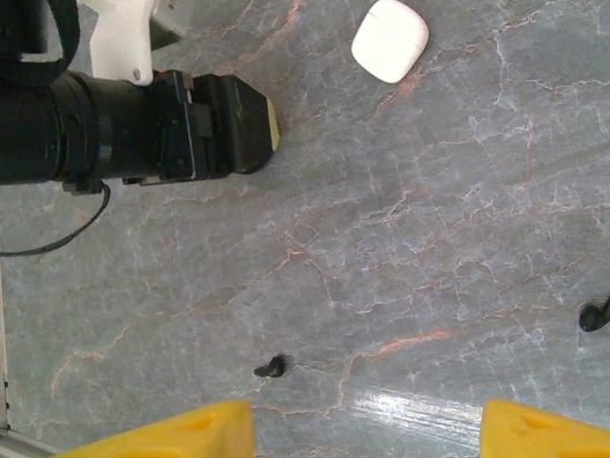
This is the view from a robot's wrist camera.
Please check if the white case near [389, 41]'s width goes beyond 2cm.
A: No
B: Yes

B

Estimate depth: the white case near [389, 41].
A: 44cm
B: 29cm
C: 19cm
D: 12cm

B

